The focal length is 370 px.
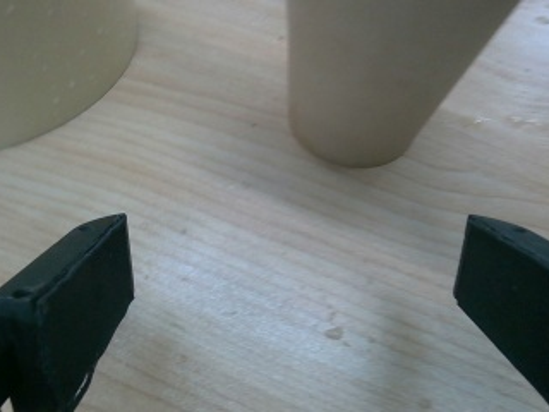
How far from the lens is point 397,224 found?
137 mm

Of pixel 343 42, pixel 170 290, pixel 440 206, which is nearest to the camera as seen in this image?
pixel 343 42

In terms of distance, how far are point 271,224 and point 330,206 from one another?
0.02m

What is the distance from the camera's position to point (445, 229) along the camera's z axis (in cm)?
13.7

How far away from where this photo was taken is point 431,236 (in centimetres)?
13.5

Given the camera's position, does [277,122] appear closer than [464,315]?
No

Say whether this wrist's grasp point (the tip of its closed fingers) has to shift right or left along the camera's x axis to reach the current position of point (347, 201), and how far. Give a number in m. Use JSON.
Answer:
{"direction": "right", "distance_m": 0.023}

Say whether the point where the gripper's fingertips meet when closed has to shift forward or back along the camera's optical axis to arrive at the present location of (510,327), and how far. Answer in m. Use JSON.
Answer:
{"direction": "back", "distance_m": 0.037}

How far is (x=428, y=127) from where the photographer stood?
0.527 ft

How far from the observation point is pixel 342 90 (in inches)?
4.54

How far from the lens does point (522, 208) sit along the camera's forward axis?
0.470 ft

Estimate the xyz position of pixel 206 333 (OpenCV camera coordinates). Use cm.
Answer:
(-2.1, 4.0, 11.5)

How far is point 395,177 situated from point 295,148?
0.04 metres

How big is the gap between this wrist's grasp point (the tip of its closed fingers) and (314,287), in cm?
2.5

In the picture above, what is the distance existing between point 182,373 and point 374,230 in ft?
0.26

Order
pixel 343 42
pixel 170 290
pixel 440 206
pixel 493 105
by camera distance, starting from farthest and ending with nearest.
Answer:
1. pixel 493 105
2. pixel 440 206
3. pixel 170 290
4. pixel 343 42

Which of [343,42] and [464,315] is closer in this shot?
[343,42]

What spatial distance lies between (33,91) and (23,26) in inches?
0.97

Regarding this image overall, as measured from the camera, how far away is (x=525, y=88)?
0.576 ft

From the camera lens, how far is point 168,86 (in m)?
0.17

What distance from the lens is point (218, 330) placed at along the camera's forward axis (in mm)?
116

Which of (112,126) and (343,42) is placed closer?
(343,42)

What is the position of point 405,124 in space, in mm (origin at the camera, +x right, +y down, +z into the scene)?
(44, -28, 128)

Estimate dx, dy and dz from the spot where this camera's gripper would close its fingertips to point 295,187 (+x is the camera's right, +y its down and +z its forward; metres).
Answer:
(0.004, -0.013, 0.030)

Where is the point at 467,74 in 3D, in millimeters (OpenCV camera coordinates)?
(91, -62, 179)

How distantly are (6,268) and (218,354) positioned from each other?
78 mm

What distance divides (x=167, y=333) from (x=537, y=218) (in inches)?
5.45
